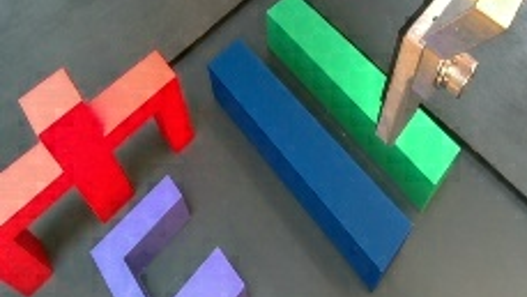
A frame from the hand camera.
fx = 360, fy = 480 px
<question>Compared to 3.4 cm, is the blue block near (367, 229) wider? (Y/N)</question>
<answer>Y</answer>
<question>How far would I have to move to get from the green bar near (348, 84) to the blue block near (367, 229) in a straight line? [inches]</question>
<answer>~4.0 in</answer>
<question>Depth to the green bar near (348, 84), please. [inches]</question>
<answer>12.6 in, roughly.</answer>
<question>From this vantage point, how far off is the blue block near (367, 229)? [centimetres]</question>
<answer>About 25.8 cm from the camera.</answer>
